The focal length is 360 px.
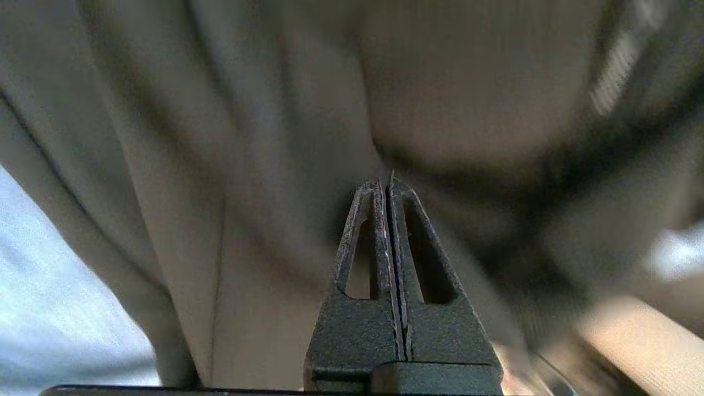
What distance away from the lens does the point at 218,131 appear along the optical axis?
153mm

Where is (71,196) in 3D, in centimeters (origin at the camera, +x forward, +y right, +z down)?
(16.7, -13.2, -0.3)

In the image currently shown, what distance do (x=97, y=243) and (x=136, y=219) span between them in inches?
1.05

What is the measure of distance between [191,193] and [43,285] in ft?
0.340

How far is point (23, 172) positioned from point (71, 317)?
90 mm

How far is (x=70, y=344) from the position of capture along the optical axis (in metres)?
0.208

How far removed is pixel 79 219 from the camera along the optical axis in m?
0.174

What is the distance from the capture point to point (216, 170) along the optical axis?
0.161 meters

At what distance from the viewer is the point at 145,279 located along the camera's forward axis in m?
0.183

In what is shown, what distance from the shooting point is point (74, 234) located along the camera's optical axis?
178 millimetres

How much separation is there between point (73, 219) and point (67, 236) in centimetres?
1.1

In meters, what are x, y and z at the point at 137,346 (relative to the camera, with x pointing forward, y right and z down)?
(0.216, -0.130, 0.087)

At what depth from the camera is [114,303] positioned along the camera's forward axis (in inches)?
7.89

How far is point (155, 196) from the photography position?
0.544 feet

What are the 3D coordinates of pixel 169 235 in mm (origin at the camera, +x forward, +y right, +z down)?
(172, -87, 15)

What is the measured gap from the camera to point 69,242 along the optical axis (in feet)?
0.592

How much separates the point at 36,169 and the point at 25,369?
0.135 meters

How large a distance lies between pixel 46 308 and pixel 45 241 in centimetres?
4.5
